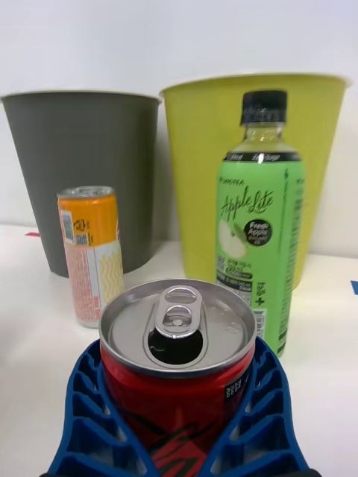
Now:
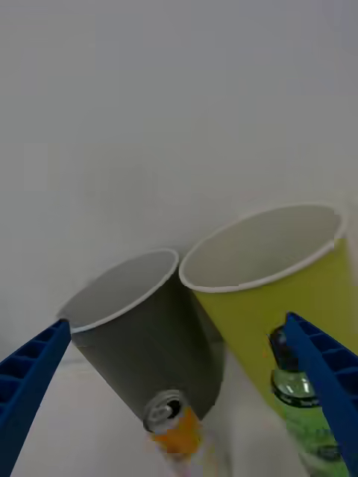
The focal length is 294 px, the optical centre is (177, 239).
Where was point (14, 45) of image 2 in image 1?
out of view
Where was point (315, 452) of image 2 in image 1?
[241, 233]
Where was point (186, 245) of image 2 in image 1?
hidden
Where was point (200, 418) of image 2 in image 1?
hidden
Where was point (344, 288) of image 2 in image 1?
[322, 143]
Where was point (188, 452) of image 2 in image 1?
[94, 238]
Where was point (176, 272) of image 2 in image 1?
[154, 101]
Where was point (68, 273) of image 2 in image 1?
hidden
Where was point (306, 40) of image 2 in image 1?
out of view
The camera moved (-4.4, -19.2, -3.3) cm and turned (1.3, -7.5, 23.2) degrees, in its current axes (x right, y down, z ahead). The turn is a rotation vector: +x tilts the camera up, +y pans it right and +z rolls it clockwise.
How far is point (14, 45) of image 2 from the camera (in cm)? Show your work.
Same point in image 1: out of view, so can't triangulate
Depth by eye ≈ 42.7 cm
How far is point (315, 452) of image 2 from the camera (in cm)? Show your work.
Same point in image 1: (241, 233)
Lens distortion: too large to triangulate
Depth by eye ≈ 22.9 cm
